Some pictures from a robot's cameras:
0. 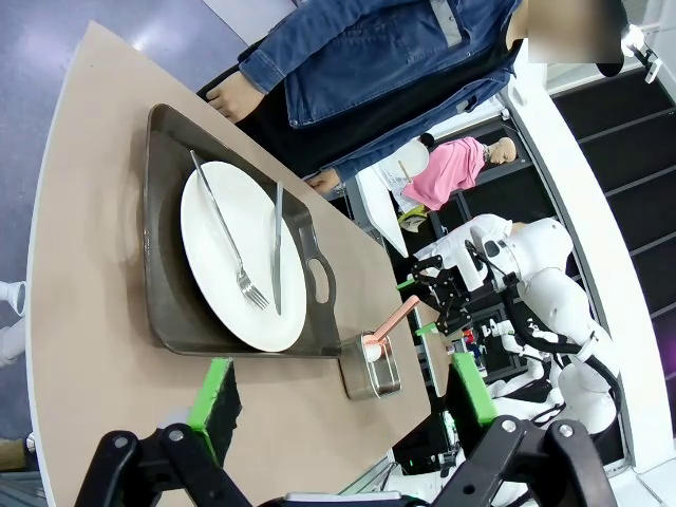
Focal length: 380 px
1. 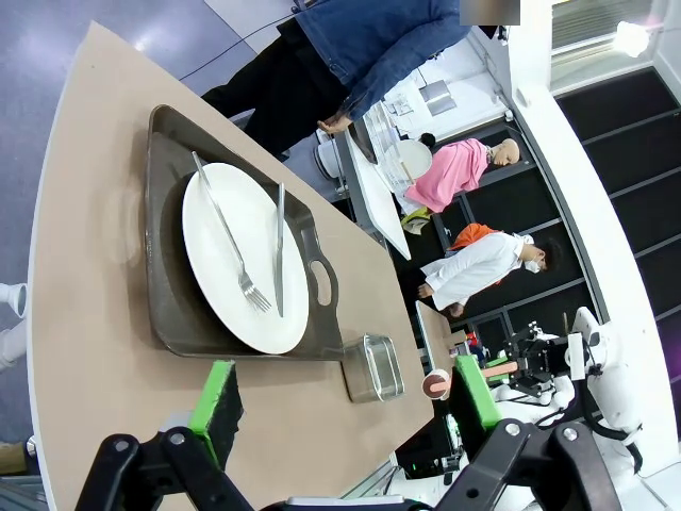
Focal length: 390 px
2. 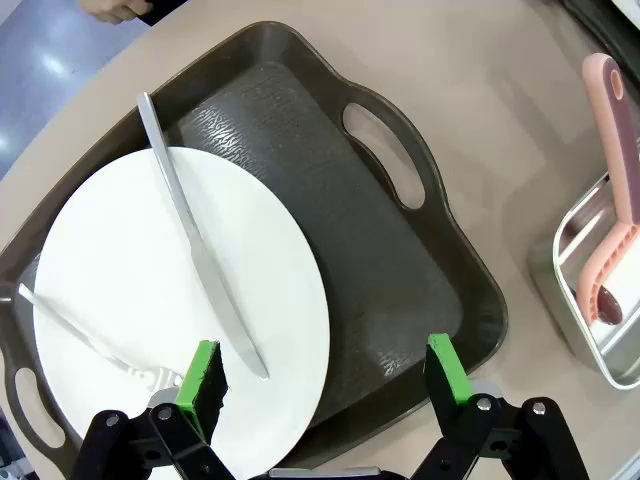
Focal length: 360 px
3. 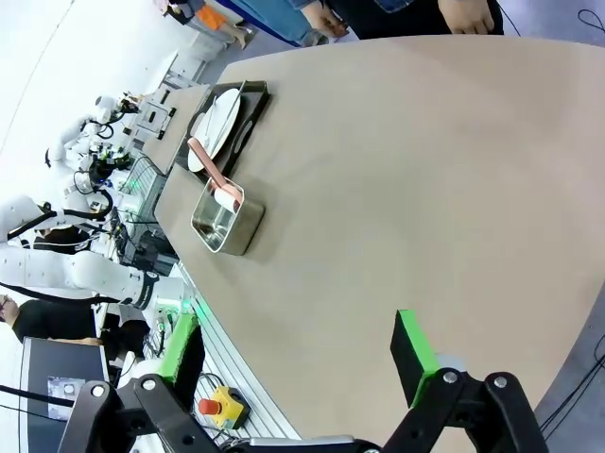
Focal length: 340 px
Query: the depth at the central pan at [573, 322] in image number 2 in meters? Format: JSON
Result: {"answer_m": 0.174}
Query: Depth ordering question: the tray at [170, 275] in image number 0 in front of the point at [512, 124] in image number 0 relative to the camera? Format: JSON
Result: {"answer": true}
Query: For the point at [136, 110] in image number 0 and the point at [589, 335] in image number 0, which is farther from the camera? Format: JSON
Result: {"answer": "point at [589, 335] in image number 0"}
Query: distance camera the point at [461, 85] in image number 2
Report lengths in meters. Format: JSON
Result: {"answer_m": 0.247}
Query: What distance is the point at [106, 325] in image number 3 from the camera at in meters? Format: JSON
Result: {"answer_m": 2.003}
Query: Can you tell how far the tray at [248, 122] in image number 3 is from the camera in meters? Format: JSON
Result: {"answer_m": 0.766}
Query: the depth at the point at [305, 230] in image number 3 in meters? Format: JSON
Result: {"answer_m": 0.525}
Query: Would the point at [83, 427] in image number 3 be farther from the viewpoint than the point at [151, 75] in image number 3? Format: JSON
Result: {"answer": false}
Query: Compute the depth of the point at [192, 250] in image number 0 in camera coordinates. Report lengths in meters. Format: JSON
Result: {"answer_m": 0.376}
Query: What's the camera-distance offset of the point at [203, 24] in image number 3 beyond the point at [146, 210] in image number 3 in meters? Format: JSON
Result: {"answer_m": 2.249}
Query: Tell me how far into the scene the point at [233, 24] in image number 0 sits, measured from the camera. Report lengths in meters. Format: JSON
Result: {"answer_m": 2.541}
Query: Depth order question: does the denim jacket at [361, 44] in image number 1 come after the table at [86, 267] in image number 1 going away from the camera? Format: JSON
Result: {"answer": true}
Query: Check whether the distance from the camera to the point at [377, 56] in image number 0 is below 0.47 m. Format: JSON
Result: {"answer": false}
